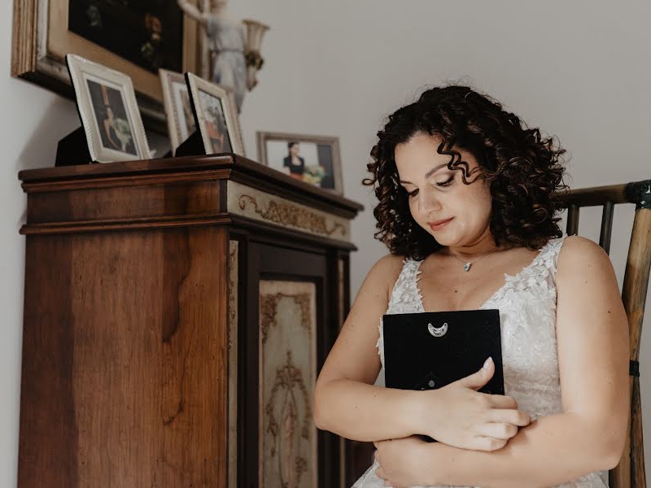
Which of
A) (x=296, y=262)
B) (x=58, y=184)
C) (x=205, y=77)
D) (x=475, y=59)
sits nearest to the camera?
(x=58, y=184)

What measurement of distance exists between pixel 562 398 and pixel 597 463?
0.34 feet

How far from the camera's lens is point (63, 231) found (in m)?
1.53

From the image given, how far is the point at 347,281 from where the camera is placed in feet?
6.99

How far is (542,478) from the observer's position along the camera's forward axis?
1025mm

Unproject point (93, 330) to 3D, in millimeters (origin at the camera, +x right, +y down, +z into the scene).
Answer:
(-483, 181, 1487)

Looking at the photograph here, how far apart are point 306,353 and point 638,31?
5.42 ft

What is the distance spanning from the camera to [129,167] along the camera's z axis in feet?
4.80

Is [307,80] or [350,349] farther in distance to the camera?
[307,80]

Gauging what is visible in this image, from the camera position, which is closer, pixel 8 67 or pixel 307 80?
pixel 8 67

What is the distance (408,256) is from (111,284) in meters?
0.62

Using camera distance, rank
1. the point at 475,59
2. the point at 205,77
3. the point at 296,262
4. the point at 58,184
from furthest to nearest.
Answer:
the point at 475,59 > the point at 205,77 > the point at 296,262 > the point at 58,184

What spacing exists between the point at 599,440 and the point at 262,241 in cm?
85

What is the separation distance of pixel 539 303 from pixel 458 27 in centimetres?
192

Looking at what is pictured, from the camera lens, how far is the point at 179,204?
145cm

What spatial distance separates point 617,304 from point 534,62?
1.77 metres

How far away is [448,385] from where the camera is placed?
105 cm

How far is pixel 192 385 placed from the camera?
4.64 feet

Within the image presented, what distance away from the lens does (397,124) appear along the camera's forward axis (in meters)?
1.30

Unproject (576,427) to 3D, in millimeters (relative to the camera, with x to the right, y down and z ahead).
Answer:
(363, 265, 1021)

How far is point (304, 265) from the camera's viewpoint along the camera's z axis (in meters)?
1.87

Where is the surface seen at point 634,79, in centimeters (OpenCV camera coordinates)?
(108, -58, 248)

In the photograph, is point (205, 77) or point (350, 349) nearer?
point (350, 349)
